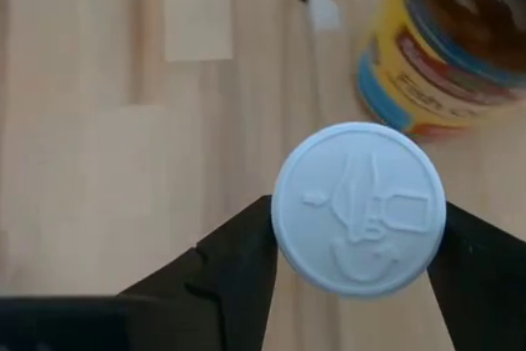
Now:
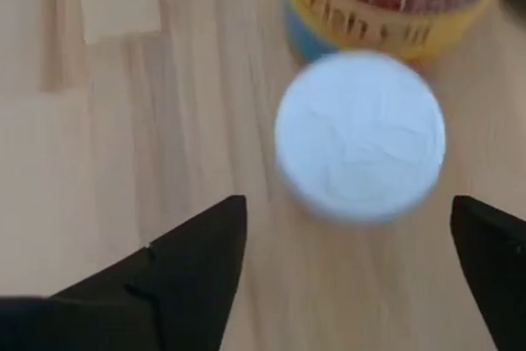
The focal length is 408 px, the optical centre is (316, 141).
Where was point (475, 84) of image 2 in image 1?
[505, 139]
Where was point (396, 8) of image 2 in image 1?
[464, 100]
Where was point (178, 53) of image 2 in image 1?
[246, 80]
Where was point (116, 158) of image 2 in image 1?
[188, 167]
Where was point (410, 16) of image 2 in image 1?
[472, 106]
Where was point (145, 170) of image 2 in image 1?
[212, 181]
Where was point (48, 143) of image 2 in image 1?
[129, 149]
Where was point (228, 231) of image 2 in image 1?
on the gripper
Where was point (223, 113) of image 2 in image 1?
[281, 137]
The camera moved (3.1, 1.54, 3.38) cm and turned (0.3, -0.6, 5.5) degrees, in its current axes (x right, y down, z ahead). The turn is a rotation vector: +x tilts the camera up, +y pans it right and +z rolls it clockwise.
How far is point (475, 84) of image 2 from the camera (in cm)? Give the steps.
In image 1: (505, 139)
Lens distortion: small
With the camera's turn undone = (505, 139) rotated by (-0.3, 0.6, -5.5) degrees = (509, 123)
Shift in y = 123 − 84 = 39 px
Pixels from centre = 123 − 141 = -18 px
Depth = (focal length × move down − pixels from centre × move ahead) / shift = (408 × 1.54 − (-18) × 3.38) / 39 = (628.32 − (-60.84)) / 39 = 689.16 / 39 = 17.7 cm
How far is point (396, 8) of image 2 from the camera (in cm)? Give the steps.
In image 1: (464, 100)
Lens distortion: small
With the camera's turn undone = (464, 100) rotated by (-0.3, 0.6, -5.5) degrees = (464, 88)
Shift in y = 88 − 8 = 80 px
Pixels from centre = 88 − 141 = -53 px
Depth = (focal length × move down − pixels from centre × move ahead) / shift = (408 × 1.54 − (-53) × 3.38) / 80 = (628.32 − (-179.14)) / 80 = 807.46 / 80 = 10.1 cm
